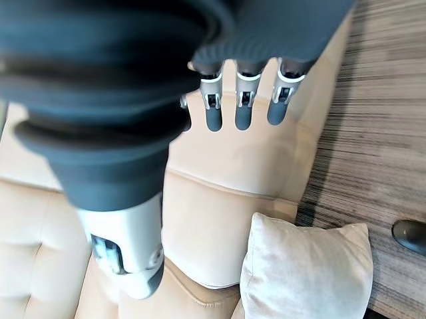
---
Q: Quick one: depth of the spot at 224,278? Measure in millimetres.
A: ~414 millimetres.
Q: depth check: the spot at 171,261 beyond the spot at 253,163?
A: Yes.
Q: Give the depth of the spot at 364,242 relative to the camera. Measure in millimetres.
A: ~506 millimetres.
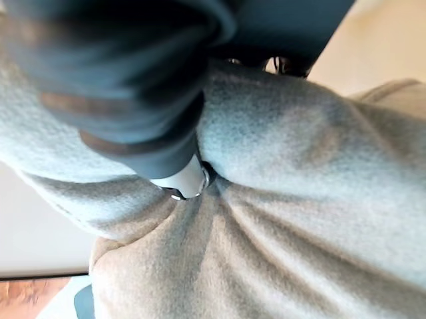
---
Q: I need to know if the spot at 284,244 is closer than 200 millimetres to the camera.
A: Yes.
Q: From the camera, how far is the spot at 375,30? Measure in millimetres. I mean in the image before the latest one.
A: ~614 millimetres.
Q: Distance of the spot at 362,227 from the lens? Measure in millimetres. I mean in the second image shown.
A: ~89 millimetres.
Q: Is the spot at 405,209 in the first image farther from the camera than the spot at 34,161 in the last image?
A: Yes.
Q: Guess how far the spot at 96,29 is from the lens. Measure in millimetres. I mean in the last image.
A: ~45 millimetres.
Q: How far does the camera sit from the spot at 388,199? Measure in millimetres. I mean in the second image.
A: ~84 millimetres.
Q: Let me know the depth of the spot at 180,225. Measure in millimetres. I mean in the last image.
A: ~106 millimetres.
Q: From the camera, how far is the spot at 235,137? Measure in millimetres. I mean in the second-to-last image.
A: ~412 millimetres.
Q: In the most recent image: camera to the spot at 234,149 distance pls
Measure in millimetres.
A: ~84 millimetres.
